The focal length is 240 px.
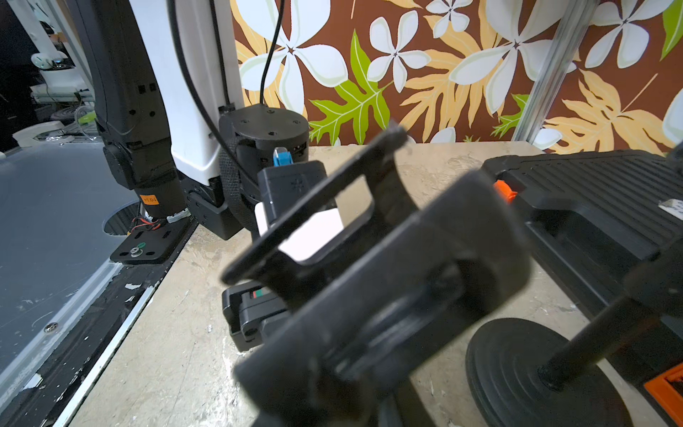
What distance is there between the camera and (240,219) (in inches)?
8.24

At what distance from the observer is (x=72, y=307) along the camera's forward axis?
0.884 ft

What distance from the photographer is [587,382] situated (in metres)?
0.190

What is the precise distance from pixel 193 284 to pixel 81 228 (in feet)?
0.795

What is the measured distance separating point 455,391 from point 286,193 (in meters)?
0.221

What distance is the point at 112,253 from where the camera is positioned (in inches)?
12.54

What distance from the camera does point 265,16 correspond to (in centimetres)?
49.0

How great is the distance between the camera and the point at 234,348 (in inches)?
9.33

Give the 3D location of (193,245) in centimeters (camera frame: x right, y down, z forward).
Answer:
(-21.1, 4.3, 34.5)

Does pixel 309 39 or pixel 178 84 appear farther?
pixel 309 39

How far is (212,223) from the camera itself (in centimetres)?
24.1

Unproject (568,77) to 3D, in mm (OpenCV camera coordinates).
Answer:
(513, -286, 537)

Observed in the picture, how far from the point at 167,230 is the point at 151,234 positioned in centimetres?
2.0

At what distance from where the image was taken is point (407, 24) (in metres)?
0.507

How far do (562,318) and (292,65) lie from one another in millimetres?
613

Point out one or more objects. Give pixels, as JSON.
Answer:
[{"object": "microphone clip", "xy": [387, 277]}]

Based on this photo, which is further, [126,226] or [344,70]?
[344,70]
